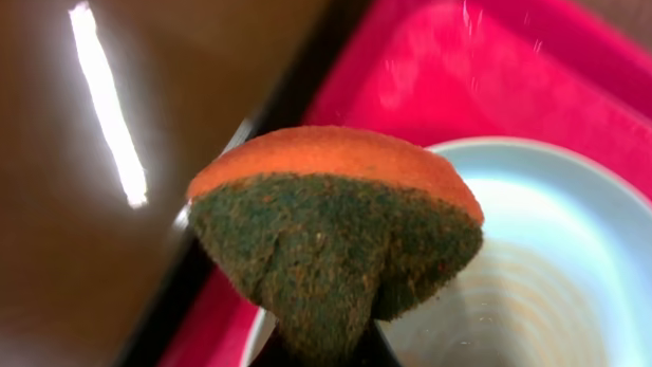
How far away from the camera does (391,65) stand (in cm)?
14.3

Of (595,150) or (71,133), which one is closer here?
(71,133)

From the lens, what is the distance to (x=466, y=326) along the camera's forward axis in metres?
0.13

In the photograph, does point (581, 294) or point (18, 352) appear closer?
point (18, 352)

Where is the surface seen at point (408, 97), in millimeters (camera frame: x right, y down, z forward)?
(34, -36, 143)

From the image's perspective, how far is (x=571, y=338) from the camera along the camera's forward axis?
139 millimetres

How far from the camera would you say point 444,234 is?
0.226 feet

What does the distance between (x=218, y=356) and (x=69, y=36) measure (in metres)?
0.13

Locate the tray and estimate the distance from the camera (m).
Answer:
[467, 67], 0.149 m

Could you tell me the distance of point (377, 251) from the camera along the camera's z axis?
0.07 meters

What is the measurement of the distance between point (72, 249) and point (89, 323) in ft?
0.08

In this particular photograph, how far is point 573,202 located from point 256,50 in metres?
0.15

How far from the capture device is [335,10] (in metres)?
0.14

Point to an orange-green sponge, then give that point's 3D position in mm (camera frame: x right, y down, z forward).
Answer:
(335,236), at (2, 10, 65)

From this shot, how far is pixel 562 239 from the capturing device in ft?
0.47

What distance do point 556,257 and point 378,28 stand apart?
0.402 feet

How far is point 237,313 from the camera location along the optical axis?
0.396 ft

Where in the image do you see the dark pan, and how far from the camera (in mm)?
[55,258], 113 mm

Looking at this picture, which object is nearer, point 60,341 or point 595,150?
point 60,341

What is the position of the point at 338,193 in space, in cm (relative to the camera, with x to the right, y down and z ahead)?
(0.2, 0.2, 6.4)
